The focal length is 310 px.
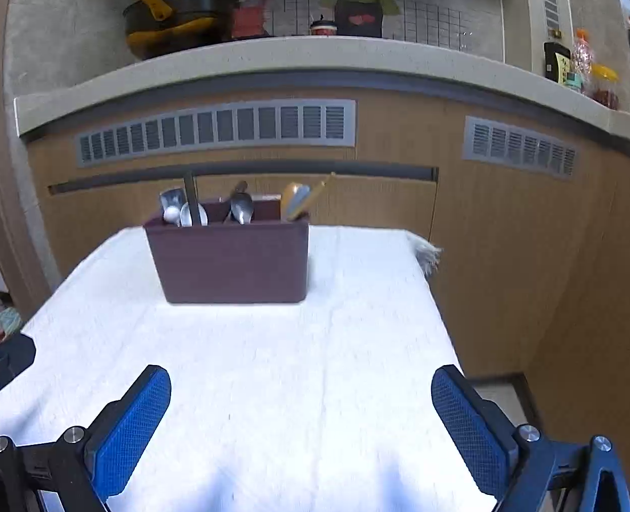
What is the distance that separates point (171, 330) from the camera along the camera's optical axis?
0.313 m

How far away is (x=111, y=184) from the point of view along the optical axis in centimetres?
55.7

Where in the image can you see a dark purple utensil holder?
(232,262)

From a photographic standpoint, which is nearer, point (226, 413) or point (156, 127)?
point (226, 413)

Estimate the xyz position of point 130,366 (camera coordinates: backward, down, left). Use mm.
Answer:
(-261, 110, 187)

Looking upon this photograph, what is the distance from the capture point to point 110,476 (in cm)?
5.4

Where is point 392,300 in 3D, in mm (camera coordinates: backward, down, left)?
(-369, 53, -95)

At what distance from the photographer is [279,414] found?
0.748 feet

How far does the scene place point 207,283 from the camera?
0.342 metres

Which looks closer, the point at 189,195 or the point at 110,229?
the point at 189,195

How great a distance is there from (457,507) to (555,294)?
0.668 m

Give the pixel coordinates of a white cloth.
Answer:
(252, 378)

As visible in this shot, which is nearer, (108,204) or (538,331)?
(108,204)

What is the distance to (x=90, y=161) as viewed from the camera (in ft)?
1.726

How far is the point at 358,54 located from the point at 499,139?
0.286 metres

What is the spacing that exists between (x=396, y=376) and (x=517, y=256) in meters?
0.477

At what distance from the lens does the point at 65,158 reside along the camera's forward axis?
521 mm

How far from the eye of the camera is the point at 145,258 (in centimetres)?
45.7

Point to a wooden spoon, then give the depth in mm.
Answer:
[290, 200], 363 mm

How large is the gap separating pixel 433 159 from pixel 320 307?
0.334 meters
